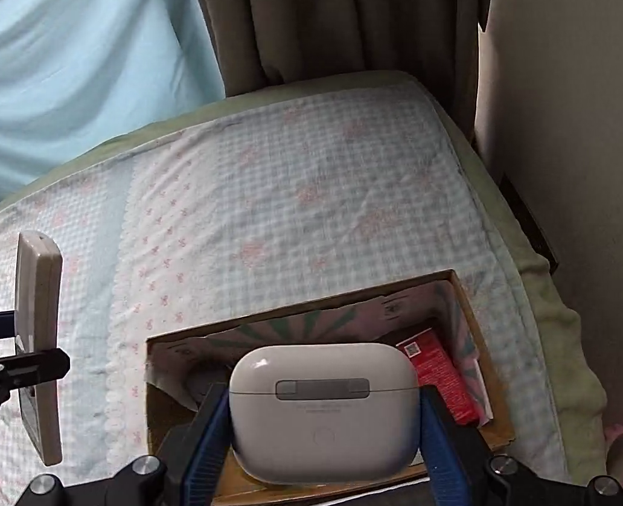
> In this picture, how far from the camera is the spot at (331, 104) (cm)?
Roughly 64.9 cm.
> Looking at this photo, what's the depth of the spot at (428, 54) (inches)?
Roughly 27.8 in.
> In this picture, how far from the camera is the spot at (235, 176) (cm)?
Roughly 59.4 cm.
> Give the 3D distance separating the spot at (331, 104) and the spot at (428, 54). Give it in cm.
Roughly 28.1 cm.
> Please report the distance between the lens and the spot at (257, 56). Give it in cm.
Roughly 72.9 cm.
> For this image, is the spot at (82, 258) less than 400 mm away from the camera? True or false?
False.
